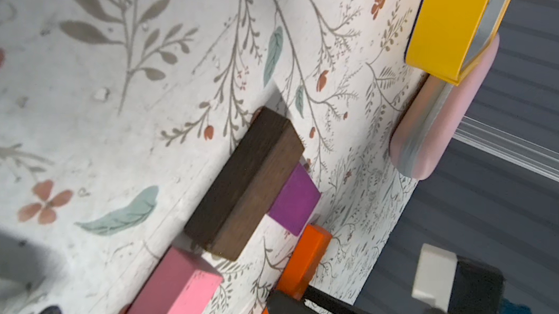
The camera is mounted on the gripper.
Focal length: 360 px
Operator: How long is the dark brown block at pixel (x=240, y=196), as best you can tell?
Robot: 5.8 cm
Operator: Depth reading at the orange bar at pixel (x=304, y=262)?
Robot: 25.8 cm
Operator: Checking: how far is the dark brown block at pixel (x=240, y=196) from my camera right now?
Robot: 14.1 cm
